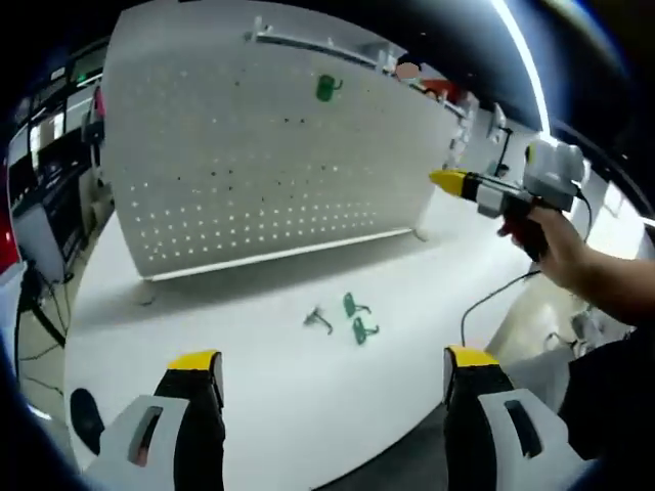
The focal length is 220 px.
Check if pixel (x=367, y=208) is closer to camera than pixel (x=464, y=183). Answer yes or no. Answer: No.
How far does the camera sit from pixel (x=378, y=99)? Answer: 31.0 centimeters.
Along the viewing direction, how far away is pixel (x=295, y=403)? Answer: 21.2 centimeters.
